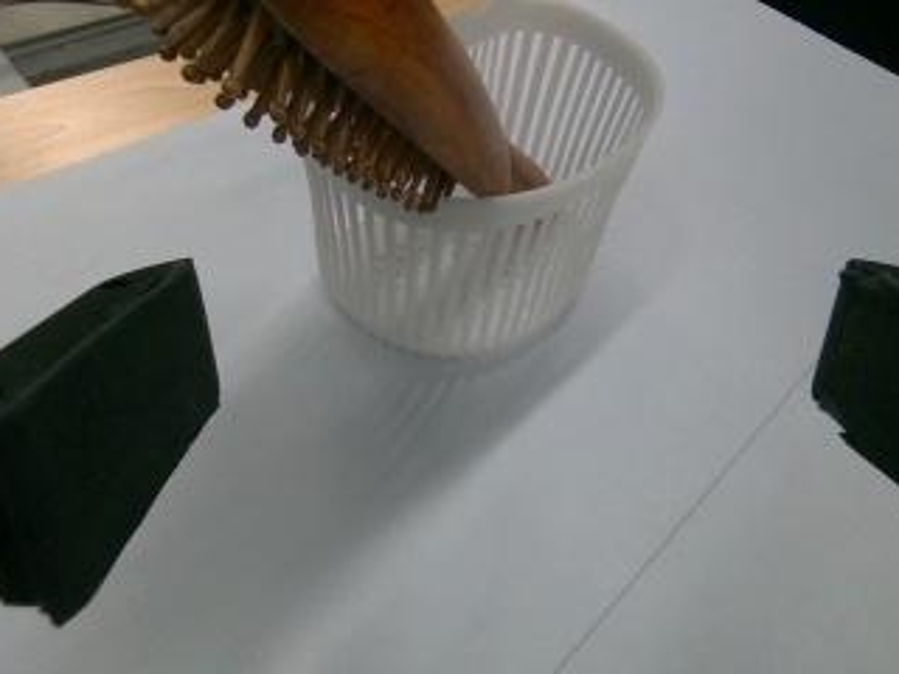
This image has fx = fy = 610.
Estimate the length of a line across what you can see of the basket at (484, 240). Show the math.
True size ≈ 15.5 cm
Edge pixels: (349, 316), (638, 49)
Size in the image = √((638 - 349)² + (316 - 49)²) = 393 px
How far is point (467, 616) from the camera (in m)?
0.195
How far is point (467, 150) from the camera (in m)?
0.149
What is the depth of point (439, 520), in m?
0.212
